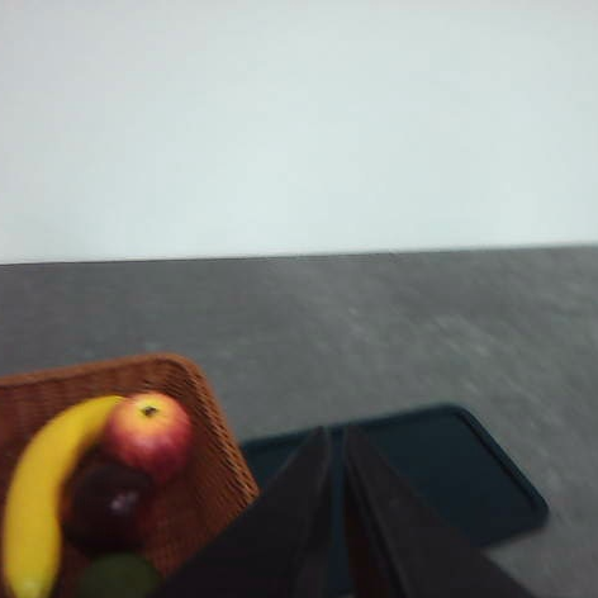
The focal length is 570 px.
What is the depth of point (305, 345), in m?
0.697
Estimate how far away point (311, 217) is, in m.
0.862
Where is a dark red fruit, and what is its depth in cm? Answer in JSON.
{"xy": [107, 503], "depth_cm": 38.7}
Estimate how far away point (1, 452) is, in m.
0.462
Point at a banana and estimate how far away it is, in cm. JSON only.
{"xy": [31, 526], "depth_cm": 38.1}
